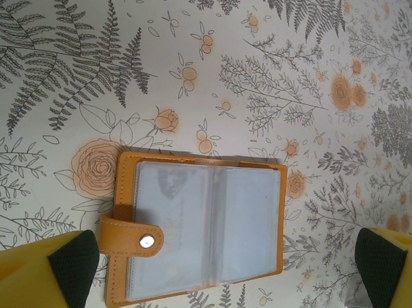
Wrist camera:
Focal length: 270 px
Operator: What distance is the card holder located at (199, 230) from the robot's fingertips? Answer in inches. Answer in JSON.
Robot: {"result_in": 4.6}
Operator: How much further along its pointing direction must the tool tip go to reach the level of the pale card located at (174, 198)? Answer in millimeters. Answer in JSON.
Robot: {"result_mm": 89}
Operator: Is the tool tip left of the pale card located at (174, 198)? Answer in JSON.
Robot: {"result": false}
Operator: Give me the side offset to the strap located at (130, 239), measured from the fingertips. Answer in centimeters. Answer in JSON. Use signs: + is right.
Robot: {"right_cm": -5.9}
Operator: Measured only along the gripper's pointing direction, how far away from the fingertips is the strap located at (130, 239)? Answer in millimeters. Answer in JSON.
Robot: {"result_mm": 54}
